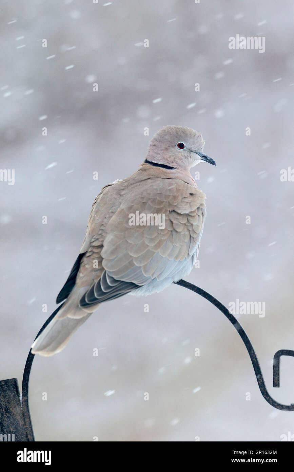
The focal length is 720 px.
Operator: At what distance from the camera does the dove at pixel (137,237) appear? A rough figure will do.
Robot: 69 cm
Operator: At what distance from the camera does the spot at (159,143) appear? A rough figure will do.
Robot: 78 cm
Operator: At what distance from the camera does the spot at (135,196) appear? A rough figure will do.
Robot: 72 cm
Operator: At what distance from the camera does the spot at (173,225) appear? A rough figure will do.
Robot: 72 cm
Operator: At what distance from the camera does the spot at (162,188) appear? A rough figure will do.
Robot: 73 cm
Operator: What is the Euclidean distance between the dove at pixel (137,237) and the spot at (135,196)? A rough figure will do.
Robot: 5 cm
